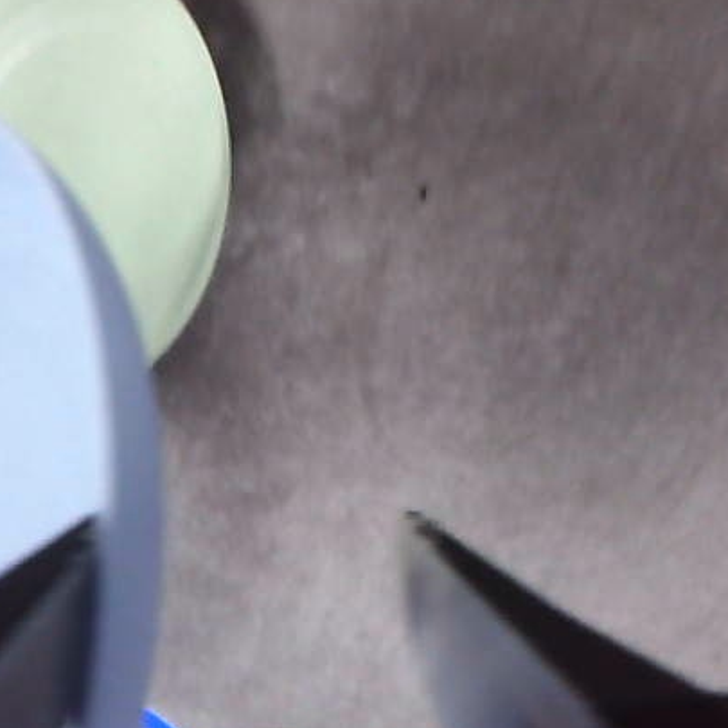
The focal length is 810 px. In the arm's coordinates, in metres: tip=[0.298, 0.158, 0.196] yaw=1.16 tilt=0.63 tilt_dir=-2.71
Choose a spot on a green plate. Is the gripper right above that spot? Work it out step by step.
Green plate: at (67, 40)
Going straight down, the gripper lands at: (505, 465)
Offset right in the picture ≈ -0.198 m
Offset up in the picture ≈ 0.189 m
Picture right, in the arm's axes = (cos(yaw), sin(yaw)) = (cos(1.16), sin(1.16)) = (0.399, 0.917)
Picture up, in the arm's axes = (-sin(yaw), cos(yaw)) = (-0.917, 0.399)
Move = offset right × picture right + offset up × picture up = -0.198 × (0.399, 0.917) + 0.189 × (-0.917, 0.399) = (-0.252, -0.106) m
New position = tip + move = (0.298, 0.158) + (-0.252, -0.106) = (0.046, 0.052) m
Distance to move = √((-0.252)² + (-0.106)²) = 0.273 m
Lined up (within 0.02 m)? 0.273 ≥ 0.02, so no
